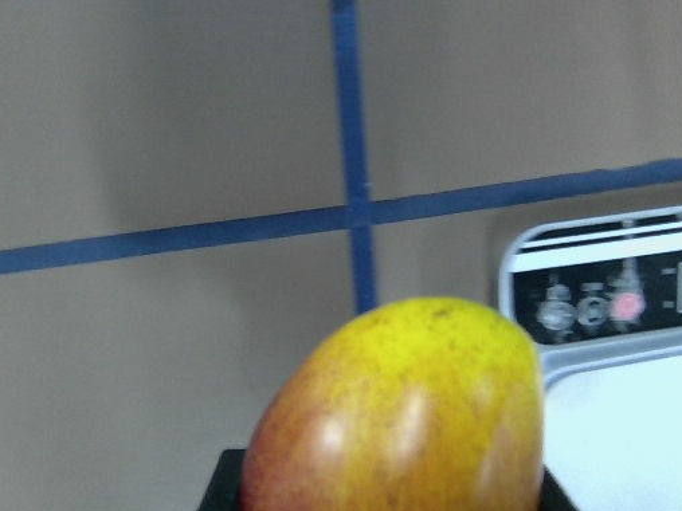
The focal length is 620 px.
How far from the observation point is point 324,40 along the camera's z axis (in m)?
0.250

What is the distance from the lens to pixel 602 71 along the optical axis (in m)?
0.272

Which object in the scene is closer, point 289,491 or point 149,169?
point 289,491

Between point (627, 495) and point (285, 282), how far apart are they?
0.177m

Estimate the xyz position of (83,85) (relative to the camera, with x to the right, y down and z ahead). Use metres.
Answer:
(-0.099, -0.066, 0.238)

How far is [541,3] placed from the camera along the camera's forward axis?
26.3 centimetres

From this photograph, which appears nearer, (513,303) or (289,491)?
(289,491)

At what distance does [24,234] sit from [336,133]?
0.131m

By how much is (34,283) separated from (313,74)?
0.141 metres

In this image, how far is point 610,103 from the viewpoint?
0.274 m

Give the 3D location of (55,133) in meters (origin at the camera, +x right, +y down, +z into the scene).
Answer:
(-0.111, -0.047, 0.239)

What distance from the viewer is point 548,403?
26.4cm

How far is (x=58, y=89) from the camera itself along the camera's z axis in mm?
237

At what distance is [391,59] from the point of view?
10.09 inches

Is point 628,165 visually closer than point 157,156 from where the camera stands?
No

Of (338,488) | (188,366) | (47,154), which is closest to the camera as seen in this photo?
(338,488)

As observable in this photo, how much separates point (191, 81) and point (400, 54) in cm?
8.5

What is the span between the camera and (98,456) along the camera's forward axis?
26.3 cm

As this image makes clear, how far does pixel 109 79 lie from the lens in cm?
24.0

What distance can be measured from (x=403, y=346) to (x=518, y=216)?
159 millimetres

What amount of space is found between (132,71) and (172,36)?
0.021 m

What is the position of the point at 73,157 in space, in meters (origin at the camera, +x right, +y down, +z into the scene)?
(-0.105, -0.038, 0.242)

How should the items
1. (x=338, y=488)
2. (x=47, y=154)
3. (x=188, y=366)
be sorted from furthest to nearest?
(x=188, y=366) > (x=47, y=154) > (x=338, y=488)
